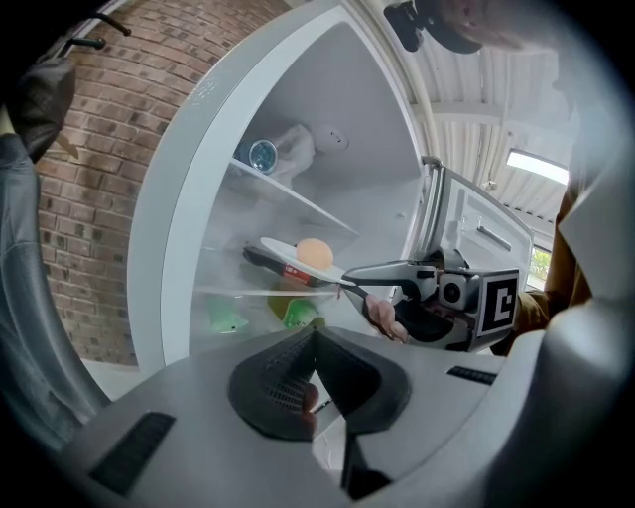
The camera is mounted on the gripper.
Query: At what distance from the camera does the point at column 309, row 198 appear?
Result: I'd say 617 millimetres.
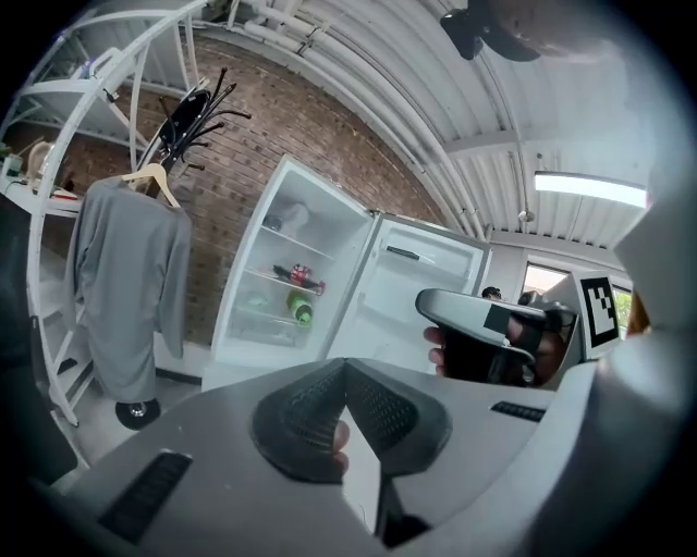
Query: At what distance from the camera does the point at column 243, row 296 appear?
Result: I'd say 827 millimetres.
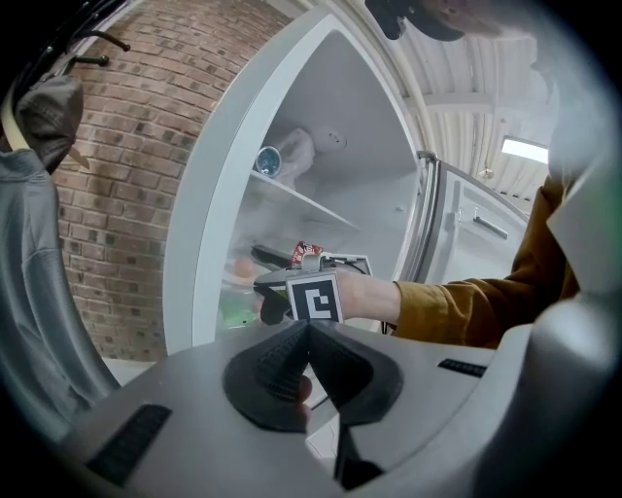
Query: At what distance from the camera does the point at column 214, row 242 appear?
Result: I'd say 83 millimetres.
